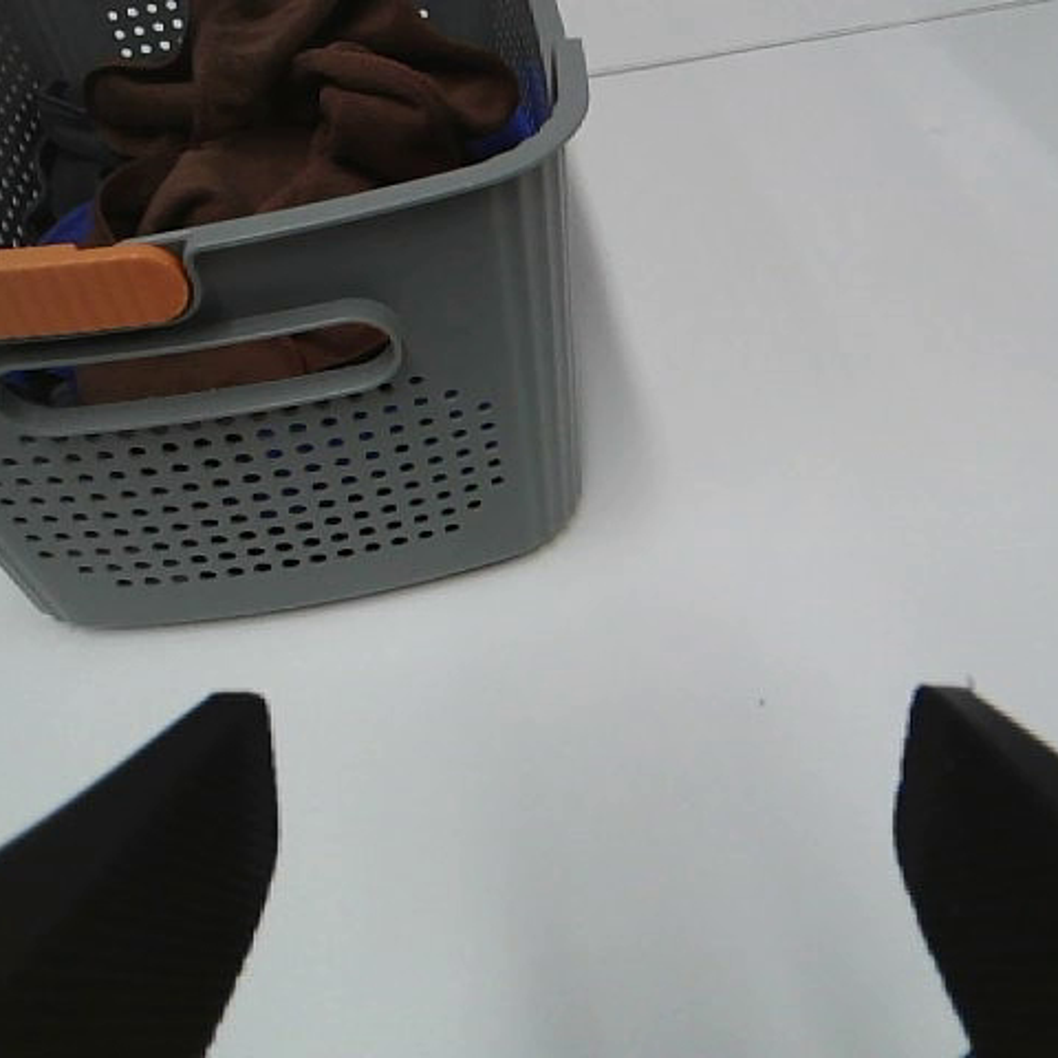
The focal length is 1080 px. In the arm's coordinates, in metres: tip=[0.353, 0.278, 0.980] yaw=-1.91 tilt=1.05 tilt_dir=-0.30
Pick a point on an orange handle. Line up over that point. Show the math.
Orange handle: pixel (27, 292)
Where the gripper would land: below the picture
Gap right in the picture: about -0.148 m
Gap up in the picture: about 0.166 m
Picture right, in the arm's axes = (cos(yaw), sin(yaw)) = (cos(-1.91), sin(-1.91)) = (-0.333, -0.943)
Picture up, in the arm's axes = (-sin(yaw), cos(yaw)) = (0.943, -0.333)
Move = gap right * picture right + gap up * picture up = -0.148 * (-0.333, -0.943) + 0.166 * (0.943, -0.333) = (0.206, 0.084) m
Goal = tip + move = (0.353, 0.278) + (0.206, 0.084) = (0.559, 0.362) m
Length of the move = sqrt(0.206^2 + 0.084^2) = 0.222 m
Lined up to begin with (within 0.02 m)? 0.222 >= 0.02, so no
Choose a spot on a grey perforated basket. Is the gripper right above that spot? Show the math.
Grey perforated basket: pixel (281, 483)
Where the gripper would land: below the picture
Gap right in the picture: about -0.112 m
Gap up in the picture: about 0.182 m
Picture right, in the arm's axes = (cos(yaw), sin(yaw)) = (cos(-1.91), sin(-1.91)) = (-0.333, -0.943)
Picture up, in the arm's axes = (-sin(yaw), cos(yaw)) = (0.943, -0.333)
Move = gap right * picture right + gap up * picture up = -0.112 * (-0.333, -0.943) + 0.182 * (0.943, -0.333) = (0.209, 0.045) m
Goal = tip + move = (0.353, 0.278) + (0.209, 0.045) = (0.562, 0.323) m
Length of the move = sqrt(0.209^2 + 0.045^2) = 0.214 m
Lined up (within 0.02 m)? 0.214 >= 0.02, so no
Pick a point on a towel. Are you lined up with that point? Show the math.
Towel: pixel (305, 122)
Where the gripper would land: below the picture
Gap right in the picture: about -0.123 m
Gap up in the picture: about 0.352 m
Picture right, in the arm's axes = (cos(yaw), sin(yaw)) = (cos(-1.91), sin(-1.91)) = (-0.333, -0.943)
Picture up, in the arm's axes = (-sin(yaw), cos(yaw)) = (0.943, -0.333)
Move = gap right * picture right + gap up * picture up = -0.123 * (-0.333, -0.943) + 0.352 * (0.943, -0.333) = (0.373, -0.001) m
Goal = tip + move = (0.353, 0.278) + (0.373, -0.001) = (0.726, 0.277) m
Length of the move = sqrt(0.373^2 + (-0.001)^2) = 0.373 m
Lined up (within 0.02 m)? 0.373 >= 0.02, so no
